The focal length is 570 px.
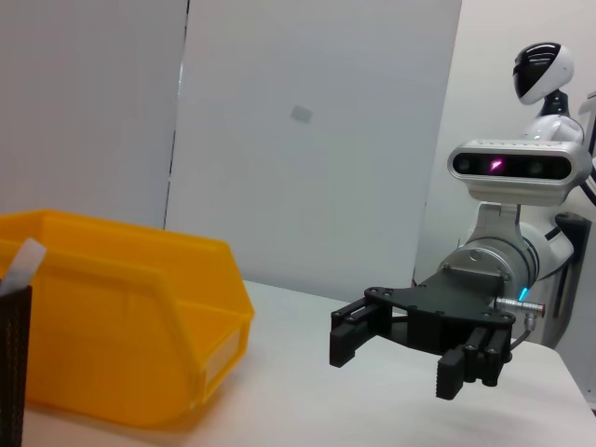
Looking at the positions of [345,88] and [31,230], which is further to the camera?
[345,88]

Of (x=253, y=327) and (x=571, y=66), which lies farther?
(x=571, y=66)

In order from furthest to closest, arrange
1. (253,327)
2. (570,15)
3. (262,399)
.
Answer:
(570,15), (253,327), (262,399)

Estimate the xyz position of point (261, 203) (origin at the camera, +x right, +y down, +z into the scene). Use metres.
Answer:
(-0.049, -0.035, 0.887)

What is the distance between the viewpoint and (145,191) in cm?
84.7

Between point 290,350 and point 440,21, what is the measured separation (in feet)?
1.673

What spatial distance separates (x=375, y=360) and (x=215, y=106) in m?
0.475

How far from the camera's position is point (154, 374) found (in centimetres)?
38.3

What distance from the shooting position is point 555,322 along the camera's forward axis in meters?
1.939

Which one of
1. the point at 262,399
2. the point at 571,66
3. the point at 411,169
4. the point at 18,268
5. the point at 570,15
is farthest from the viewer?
the point at 570,15

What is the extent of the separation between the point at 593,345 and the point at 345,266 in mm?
1455

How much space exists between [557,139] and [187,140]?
4.502ft

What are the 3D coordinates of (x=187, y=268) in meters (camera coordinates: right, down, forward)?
(-0.093, 0.038, 0.505)

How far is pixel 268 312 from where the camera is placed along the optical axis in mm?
735

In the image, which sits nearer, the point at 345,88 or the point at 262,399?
the point at 262,399

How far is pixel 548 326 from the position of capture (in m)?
1.955

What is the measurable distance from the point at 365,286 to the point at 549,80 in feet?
4.783

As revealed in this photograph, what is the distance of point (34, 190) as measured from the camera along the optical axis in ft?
2.031

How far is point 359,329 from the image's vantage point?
0.363m

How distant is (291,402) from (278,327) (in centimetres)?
19.6

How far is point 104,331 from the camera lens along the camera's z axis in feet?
1.279

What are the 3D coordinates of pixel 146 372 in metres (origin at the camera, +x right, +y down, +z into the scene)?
(-0.098, 0.099, 0.385)

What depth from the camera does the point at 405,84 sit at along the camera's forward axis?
824 mm
